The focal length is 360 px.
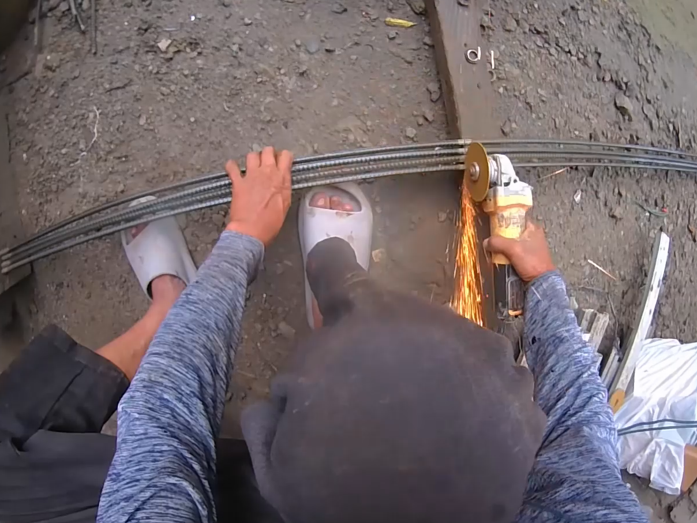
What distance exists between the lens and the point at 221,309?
33.6 centimetres

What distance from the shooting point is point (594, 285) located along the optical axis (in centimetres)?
73.1

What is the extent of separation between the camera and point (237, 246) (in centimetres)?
39.5

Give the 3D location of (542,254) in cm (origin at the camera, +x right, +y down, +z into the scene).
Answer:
(28.7, -1.3, 47.2)

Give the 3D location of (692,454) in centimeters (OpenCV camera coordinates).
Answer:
(87.0, 48.9, 47.3)

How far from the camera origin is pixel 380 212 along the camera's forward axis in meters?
0.617

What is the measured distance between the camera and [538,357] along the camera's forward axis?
43.9 cm

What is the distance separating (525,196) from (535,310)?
6.84 inches

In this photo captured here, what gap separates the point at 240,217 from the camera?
44.7 cm

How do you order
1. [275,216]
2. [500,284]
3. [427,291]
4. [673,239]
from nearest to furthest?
[275,216], [500,284], [427,291], [673,239]

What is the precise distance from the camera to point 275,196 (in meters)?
0.470

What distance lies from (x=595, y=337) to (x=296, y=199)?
2.437 feet

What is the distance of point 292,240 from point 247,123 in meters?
0.220

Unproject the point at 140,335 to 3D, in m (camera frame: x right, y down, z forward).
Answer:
(-0.290, 0.094, 0.420)

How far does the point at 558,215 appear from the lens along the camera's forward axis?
676mm

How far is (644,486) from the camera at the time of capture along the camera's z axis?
642 millimetres

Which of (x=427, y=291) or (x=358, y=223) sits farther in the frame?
(x=427, y=291)

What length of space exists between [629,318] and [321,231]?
0.906 meters

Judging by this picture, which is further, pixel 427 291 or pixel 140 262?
pixel 427 291

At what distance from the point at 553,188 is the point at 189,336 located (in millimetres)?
720

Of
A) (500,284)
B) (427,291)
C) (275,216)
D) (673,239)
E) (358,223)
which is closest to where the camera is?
(275,216)

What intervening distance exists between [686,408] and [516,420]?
3.077ft
